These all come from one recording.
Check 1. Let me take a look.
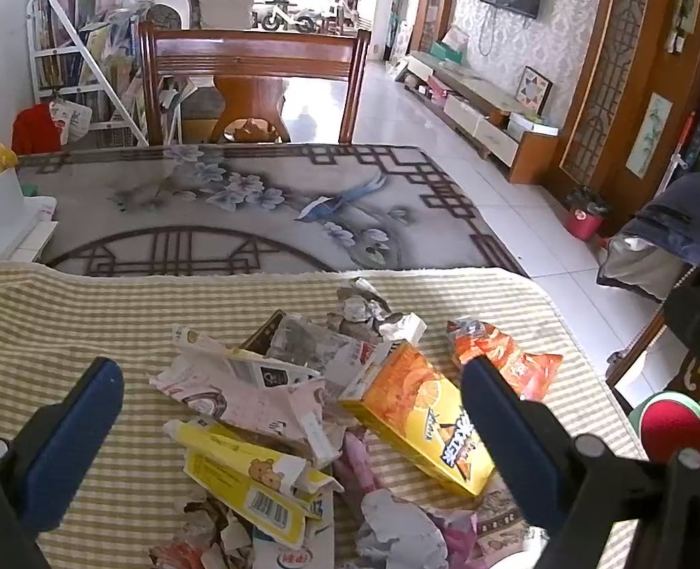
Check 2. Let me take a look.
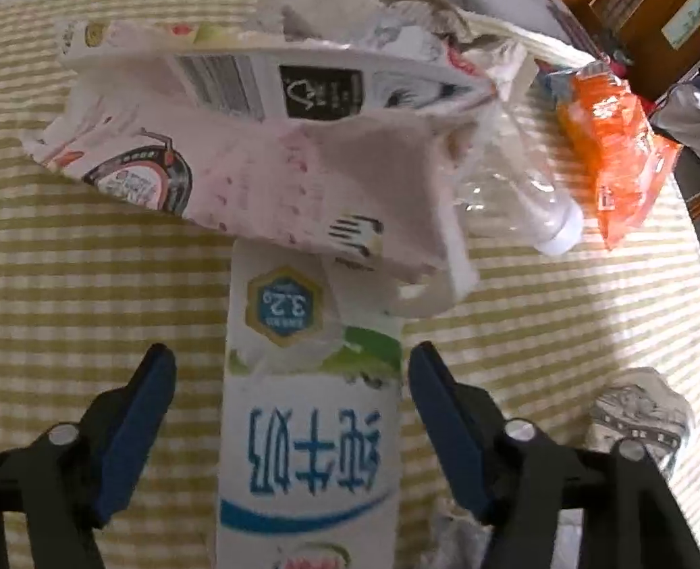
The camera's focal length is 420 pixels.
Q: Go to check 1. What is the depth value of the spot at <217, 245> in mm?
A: 471mm
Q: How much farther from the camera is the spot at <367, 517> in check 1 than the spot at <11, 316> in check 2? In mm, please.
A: 109mm
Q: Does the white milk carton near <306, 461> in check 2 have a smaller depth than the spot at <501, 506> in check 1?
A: yep
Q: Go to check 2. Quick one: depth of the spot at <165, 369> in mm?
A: 101mm
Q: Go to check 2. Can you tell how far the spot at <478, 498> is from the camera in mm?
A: 73mm
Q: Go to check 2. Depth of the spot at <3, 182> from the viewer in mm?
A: 128mm
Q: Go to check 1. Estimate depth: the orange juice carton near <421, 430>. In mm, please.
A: 270mm
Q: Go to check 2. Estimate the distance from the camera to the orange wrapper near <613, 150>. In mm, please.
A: 202mm
